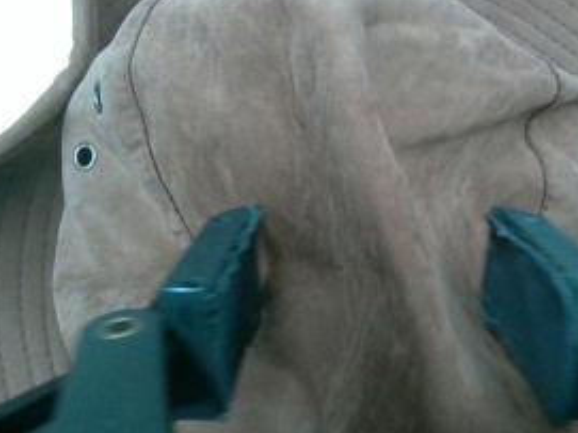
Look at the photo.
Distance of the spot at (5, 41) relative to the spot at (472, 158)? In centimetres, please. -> around 21.4 centimetres
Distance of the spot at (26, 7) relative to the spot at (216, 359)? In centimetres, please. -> around 21.8 centimetres
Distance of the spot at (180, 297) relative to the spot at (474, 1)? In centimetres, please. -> around 19.6 centimetres
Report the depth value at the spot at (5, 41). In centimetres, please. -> around 22.2 centimetres
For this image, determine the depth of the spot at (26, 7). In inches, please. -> around 8.8 inches
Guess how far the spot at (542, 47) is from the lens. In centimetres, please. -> around 19.3 centimetres
